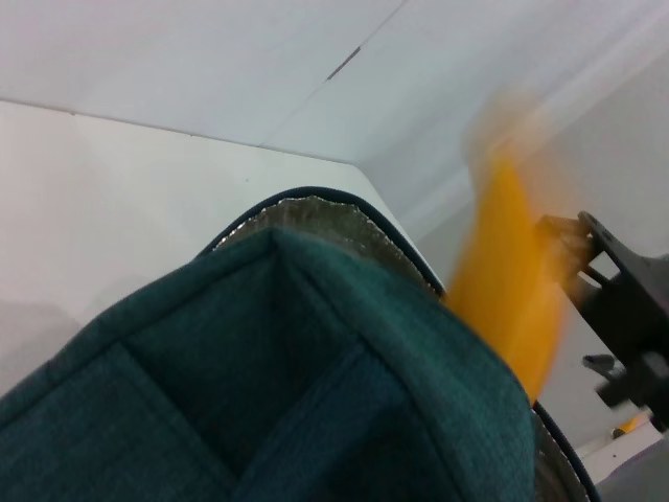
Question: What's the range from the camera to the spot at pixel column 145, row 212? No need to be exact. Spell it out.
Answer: Nineteen inches.

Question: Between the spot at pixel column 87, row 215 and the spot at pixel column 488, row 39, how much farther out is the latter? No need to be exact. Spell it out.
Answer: Thirteen inches.

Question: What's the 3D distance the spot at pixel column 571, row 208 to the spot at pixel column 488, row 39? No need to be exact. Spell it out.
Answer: Thirty-five inches.

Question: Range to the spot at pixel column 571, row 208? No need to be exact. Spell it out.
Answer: Sixty inches.

